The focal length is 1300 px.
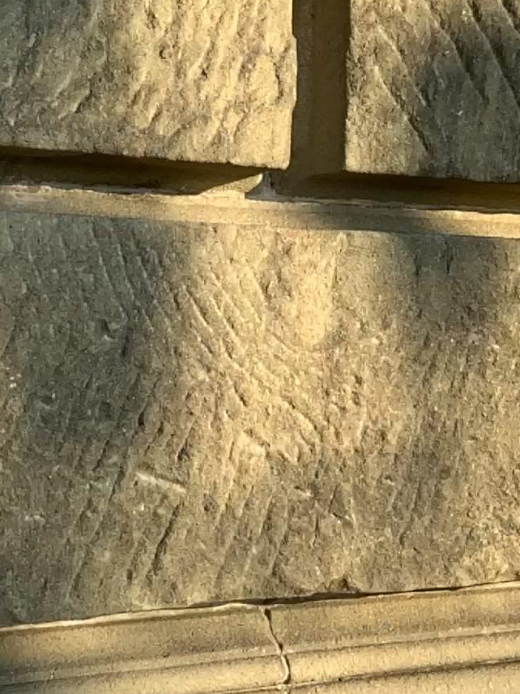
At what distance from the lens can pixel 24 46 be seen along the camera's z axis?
1341 mm

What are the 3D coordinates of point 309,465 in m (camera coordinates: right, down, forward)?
(0.06, 0.14, 1.55)

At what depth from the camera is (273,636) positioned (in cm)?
162

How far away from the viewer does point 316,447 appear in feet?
5.09

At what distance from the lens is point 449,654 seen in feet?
5.67

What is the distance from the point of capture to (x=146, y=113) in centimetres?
141

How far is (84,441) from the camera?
140 centimetres

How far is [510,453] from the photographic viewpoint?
1718 millimetres

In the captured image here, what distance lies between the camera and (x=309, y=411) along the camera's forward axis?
1.54 meters

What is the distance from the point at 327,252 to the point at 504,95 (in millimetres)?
319

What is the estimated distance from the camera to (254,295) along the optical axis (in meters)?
1.51

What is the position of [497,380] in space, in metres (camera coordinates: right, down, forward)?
(0.30, 0.04, 1.70)

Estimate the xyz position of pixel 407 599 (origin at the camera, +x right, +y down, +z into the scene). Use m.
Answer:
(0.19, 0.33, 1.74)
